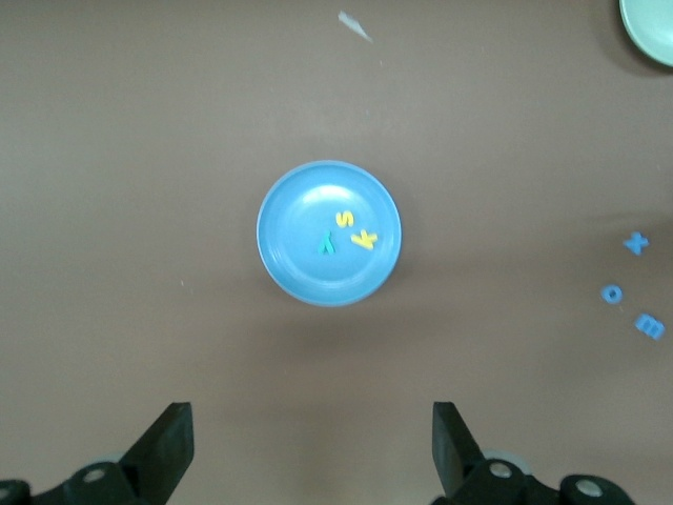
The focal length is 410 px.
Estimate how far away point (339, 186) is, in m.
0.561
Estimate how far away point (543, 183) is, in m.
0.565
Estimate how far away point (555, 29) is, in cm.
53.2
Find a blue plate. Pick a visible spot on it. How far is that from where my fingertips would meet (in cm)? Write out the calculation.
Where the fingertips would meet: pixel (314, 411), depth ≈ 16.4 cm
Blue plate: pixel (328, 220), depth ≈ 57.0 cm
Ahead = object depth - fingertip depth = 57.0 - 16.4 = 40.6 cm
Right of the fingertips ≈ -0.5 cm
Down from the fingertips ≈ -11.3 cm
Total distance = sqrt(ahead^2 + right^2 + down^2) = sqrt(40.6^2 + (-0.5)^2 + (-11.3)^2) = 42.1 cm
